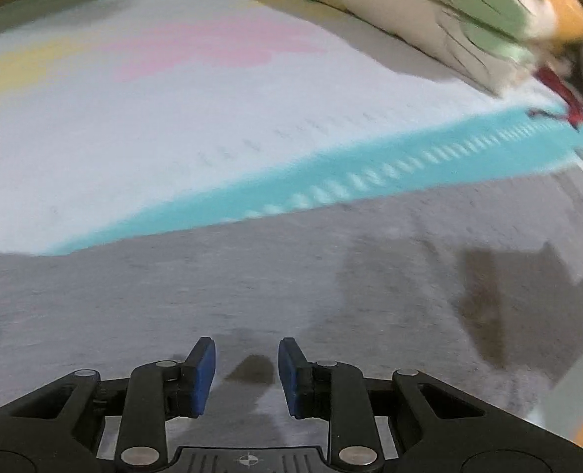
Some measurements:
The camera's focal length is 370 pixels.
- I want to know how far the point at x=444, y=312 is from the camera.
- Relative to the camera, the point at x=444, y=312 sits at a depth of 208 mm.
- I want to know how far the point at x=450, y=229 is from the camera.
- Relative to the camera, the point at x=450, y=229 sits at a depth of 257 mm.
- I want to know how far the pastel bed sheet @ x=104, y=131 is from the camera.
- Relative to the camera, the pastel bed sheet @ x=104, y=131 sits at a depth of 320 mm.
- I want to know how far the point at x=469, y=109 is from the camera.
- Relative to the camera, the point at x=469, y=109 sits at a depth of 433 mm.
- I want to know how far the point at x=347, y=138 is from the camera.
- Relative to the camera, the point at x=347, y=138 sits at a depth of 339 mm.
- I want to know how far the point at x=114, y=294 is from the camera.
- Relative to the camera, the point at x=114, y=294 sits at a depth of 186 mm.
